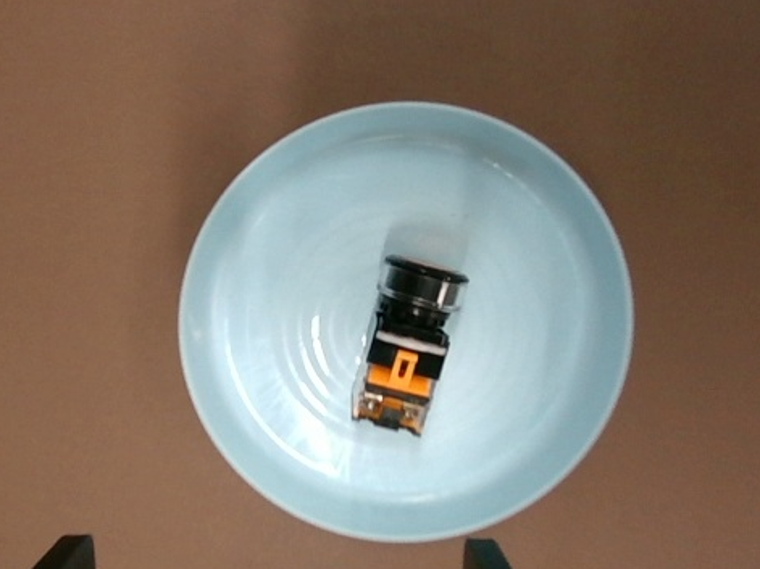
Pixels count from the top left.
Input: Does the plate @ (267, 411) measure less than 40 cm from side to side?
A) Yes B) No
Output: A
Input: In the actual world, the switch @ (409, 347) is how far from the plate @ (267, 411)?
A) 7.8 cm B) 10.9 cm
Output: A
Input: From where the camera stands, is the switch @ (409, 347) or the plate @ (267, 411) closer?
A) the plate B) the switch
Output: B
